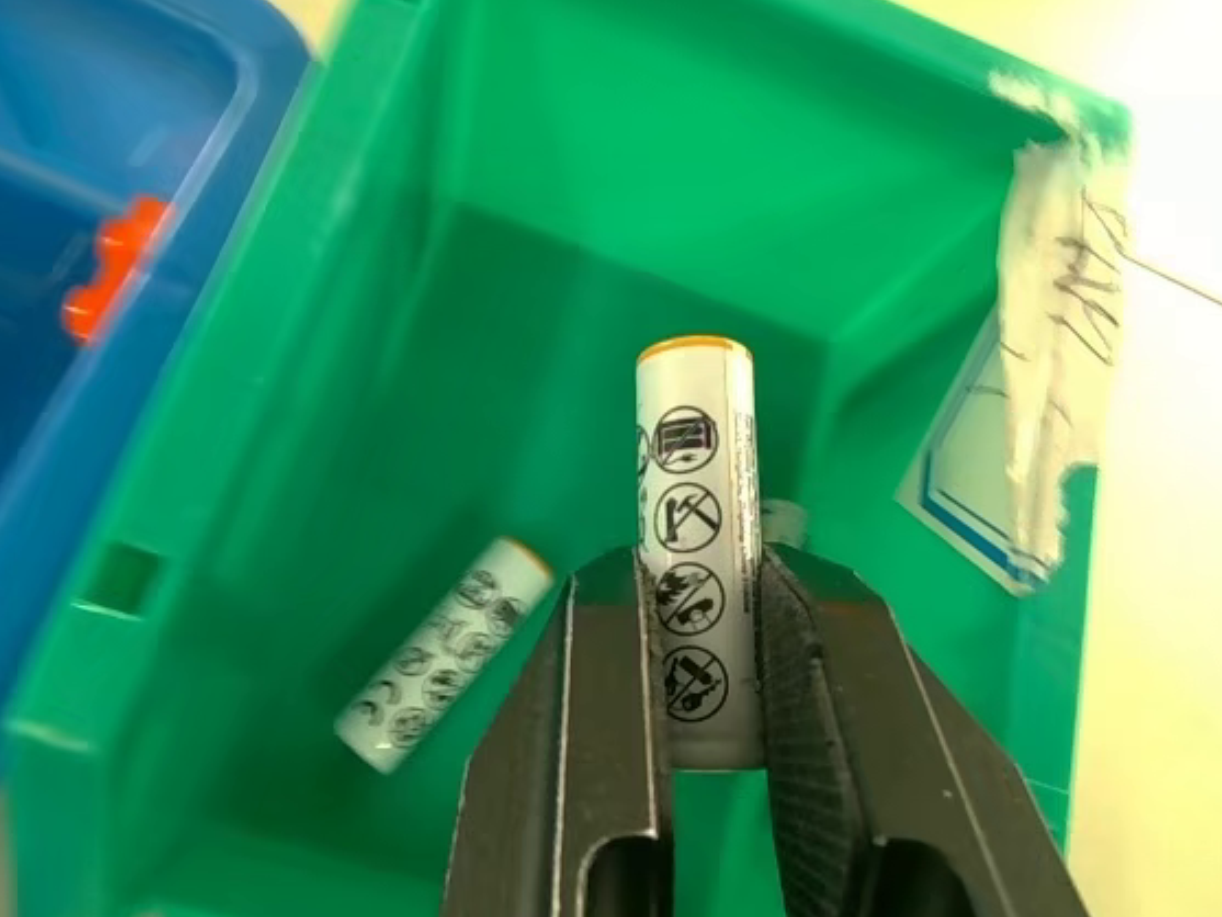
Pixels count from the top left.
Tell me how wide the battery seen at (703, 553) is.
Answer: Around 1.3 centimetres.
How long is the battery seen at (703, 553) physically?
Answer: Around 4.8 centimetres.
